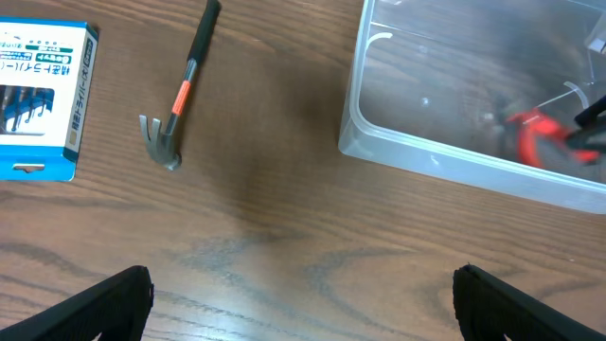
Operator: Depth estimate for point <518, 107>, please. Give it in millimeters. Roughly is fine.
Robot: ~346 millimeters
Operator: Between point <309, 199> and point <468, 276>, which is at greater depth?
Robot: Point <309, 199>
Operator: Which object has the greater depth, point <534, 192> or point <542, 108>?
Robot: Point <542, 108>
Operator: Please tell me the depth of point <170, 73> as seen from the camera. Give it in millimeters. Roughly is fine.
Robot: ~309 millimeters
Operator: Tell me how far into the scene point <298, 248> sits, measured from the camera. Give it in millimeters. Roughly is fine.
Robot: ~285 millimeters
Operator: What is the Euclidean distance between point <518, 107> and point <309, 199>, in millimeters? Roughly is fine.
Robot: ~263 millimeters
